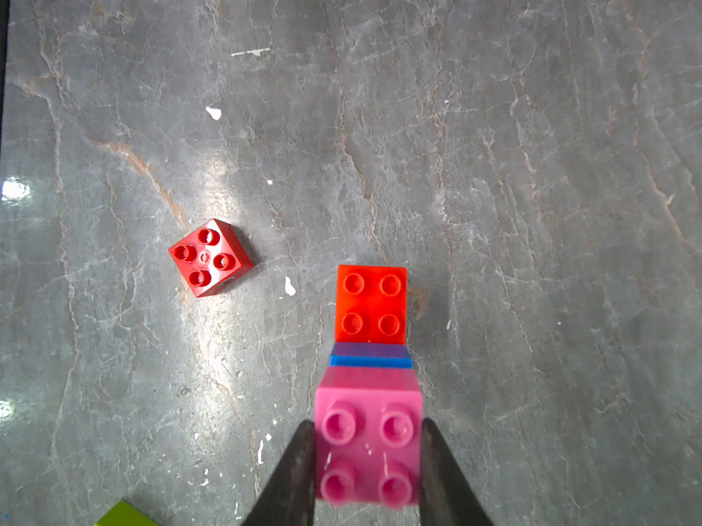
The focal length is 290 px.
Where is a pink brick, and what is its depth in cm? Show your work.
Position in the image: (367, 399)
Edges: (316, 435), (420, 439)
Span in the image = √((420 - 316)² + (439 - 435)²) = 104 px
Real span ≈ 3.0 cm
Distance from the camera = focal length × real span / span in the image = 290 × 3.0 / 104 = 8.4 cm
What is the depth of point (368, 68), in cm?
19.4
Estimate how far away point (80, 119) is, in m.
0.19
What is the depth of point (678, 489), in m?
0.19
